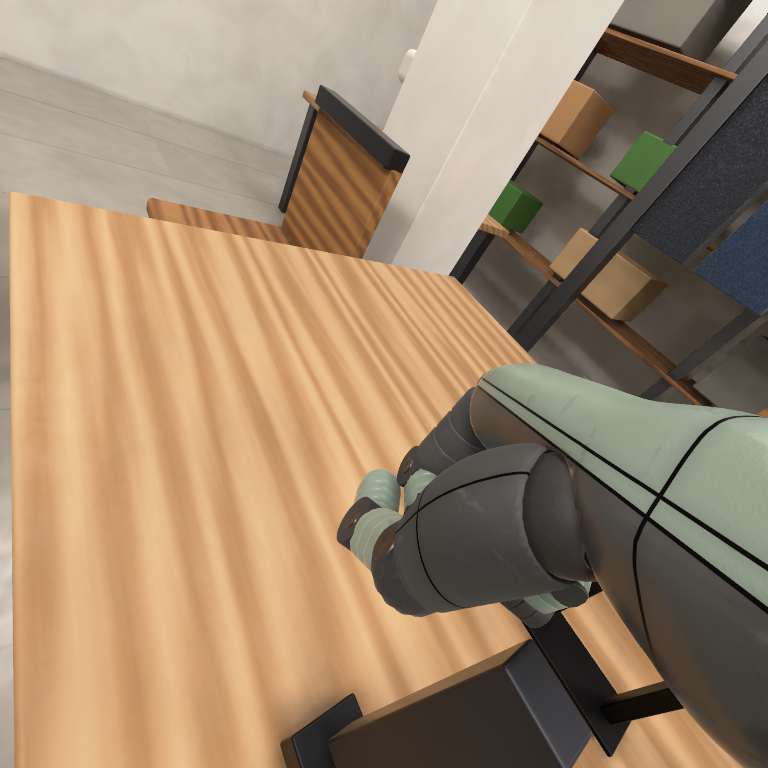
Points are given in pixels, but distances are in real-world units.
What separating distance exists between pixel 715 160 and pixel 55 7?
3927mm

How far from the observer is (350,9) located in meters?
3.20

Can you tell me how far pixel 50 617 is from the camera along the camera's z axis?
25.6 centimetres

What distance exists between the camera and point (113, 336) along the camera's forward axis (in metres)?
0.44

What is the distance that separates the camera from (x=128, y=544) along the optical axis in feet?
1.00

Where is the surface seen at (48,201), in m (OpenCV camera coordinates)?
(-0.474, -0.258, 0.549)

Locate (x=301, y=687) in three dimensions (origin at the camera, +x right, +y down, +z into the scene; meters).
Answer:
(-0.062, 0.227, 0.291)

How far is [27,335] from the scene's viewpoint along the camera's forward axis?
1.279 ft

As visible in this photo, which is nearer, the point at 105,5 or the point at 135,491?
the point at 135,491

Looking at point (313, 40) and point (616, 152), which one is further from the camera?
point (313, 40)

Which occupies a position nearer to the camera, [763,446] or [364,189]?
[763,446]

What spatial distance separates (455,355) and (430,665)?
0.55 meters

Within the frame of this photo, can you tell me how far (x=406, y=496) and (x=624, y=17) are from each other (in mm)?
3547

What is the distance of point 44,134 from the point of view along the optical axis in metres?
2.09

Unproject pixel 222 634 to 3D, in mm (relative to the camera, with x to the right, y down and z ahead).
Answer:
(-121, 188, 291)

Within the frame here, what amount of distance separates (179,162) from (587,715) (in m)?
3.28

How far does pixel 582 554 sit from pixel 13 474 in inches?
15.77

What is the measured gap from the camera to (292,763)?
248mm

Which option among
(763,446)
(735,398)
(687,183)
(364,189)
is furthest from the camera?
(735,398)

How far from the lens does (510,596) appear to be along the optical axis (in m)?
0.09

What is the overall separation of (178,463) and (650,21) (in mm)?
3448

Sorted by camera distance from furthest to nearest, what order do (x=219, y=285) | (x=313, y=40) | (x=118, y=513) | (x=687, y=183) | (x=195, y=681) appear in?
(x=313, y=40)
(x=687, y=183)
(x=219, y=285)
(x=118, y=513)
(x=195, y=681)

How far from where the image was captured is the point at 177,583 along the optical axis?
301mm
